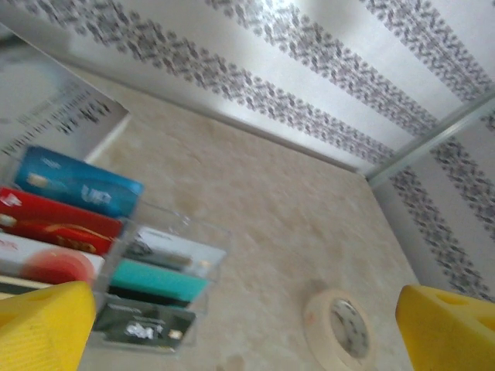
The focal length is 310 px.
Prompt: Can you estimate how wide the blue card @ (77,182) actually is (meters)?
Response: 0.036 m.

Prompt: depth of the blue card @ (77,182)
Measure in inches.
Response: 9.6 in.

